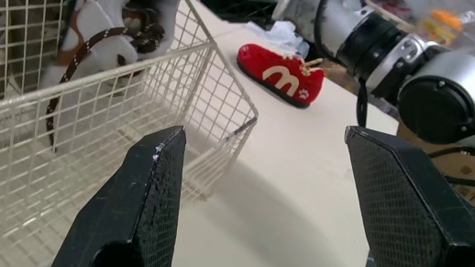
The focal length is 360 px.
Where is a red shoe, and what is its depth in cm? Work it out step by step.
Pixel: (284, 74)
Edge pixels: (240, 48), (319, 94)
Size in the image = √((319 - 240)² + (94 - 48)²) = 91 px
True size ≈ 15.7 cm
Distance = focal length × true size / size in the image = 360 × 15.7 / 91 = 62.1 cm
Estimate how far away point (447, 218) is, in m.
0.06
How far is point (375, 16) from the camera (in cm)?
33.9
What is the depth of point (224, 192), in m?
0.38
